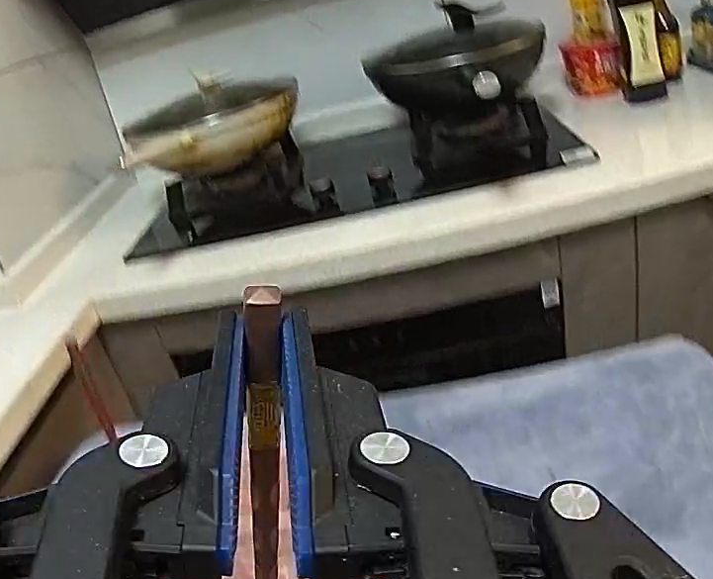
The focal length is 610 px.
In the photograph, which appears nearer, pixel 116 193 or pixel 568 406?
pixel 568 406

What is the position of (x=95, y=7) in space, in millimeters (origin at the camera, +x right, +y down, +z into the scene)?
(-533, -572, 1081)

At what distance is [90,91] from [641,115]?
1.128 m

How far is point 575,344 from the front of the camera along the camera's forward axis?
89.6 cm

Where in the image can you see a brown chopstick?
[264,525]

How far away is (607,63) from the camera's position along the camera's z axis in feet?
3.489

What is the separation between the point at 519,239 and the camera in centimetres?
79.3

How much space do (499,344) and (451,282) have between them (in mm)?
137

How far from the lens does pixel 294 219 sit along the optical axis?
938 millimetres

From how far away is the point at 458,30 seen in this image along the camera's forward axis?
0.921m

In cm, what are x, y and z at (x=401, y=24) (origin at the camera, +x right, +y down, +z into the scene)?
(10.7, -54.9, 120.1)

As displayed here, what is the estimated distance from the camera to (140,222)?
1101 millimetres

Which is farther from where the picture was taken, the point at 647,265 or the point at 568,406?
the point at 647,265

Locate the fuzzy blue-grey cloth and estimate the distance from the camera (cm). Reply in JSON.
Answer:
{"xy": [608, 445], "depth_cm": 48.1}

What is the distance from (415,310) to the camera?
2.819 feet

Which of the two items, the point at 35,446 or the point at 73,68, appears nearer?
the point at 35,446

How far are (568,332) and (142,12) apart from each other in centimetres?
101.4

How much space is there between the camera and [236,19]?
1.191 m

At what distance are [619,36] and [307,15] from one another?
642 millimetres
